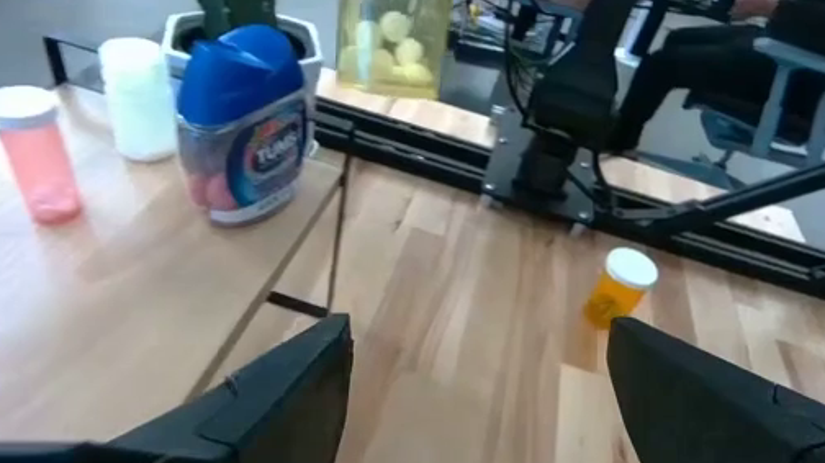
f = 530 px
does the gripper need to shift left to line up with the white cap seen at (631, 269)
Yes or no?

No

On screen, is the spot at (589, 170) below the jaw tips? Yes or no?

No

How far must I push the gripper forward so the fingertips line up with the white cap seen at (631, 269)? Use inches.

Around 13 inches

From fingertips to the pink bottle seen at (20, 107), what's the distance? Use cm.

Around 24 centimetres

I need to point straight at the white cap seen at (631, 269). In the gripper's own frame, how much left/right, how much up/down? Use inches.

6 inches right, 5 inches down

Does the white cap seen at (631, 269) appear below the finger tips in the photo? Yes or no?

No

